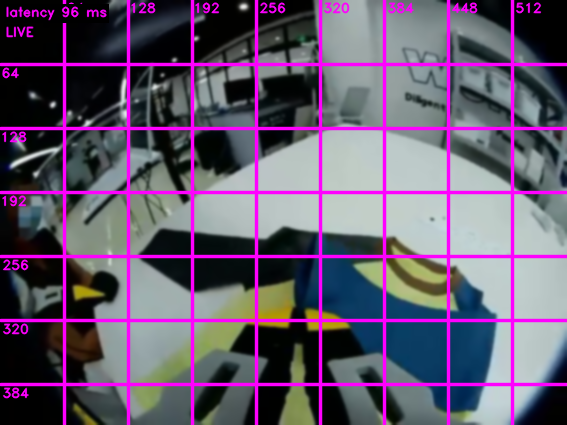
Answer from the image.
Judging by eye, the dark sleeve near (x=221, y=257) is 26.3 cm from the camera.
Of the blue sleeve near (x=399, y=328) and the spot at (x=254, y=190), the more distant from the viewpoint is the spot at (x=254, y=190).
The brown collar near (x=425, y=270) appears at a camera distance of 20.4 cm.
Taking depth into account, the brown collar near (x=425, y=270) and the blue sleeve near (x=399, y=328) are 9.5 cm apart.
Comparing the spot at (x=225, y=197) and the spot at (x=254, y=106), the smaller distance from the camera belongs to the spot at (x=225, y=197).
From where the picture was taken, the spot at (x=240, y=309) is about 19.8 cm away.
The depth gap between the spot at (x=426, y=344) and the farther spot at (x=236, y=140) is 186.3 cm.
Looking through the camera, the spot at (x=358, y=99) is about 155.2 cm away.
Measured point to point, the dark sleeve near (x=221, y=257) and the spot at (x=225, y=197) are 16.9 cm apart.
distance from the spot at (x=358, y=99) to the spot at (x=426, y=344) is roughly 206.0 cm
